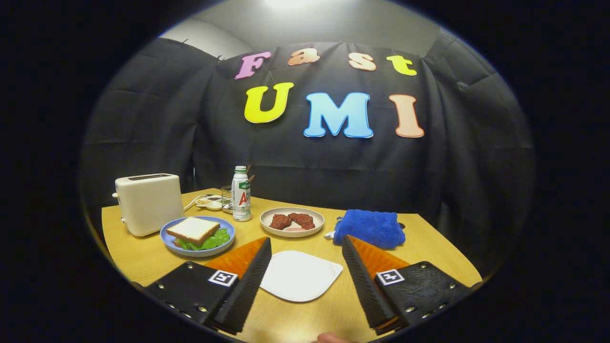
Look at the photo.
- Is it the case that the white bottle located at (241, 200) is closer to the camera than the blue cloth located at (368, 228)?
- No.
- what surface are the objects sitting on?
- They're on a light wood-colored table.
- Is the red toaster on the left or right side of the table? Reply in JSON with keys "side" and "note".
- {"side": "left", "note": "The toaster is white, not red."}
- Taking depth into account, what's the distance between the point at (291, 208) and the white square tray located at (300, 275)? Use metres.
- About 0.374 meters.
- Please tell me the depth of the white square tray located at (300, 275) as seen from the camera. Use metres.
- About 0.236 meters.
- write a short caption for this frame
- A gripper reaches over a table of breakfast items beneath colorful letters spelling "Fast UMI".
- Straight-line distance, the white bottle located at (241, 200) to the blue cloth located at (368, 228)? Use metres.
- About 0.394 meters.
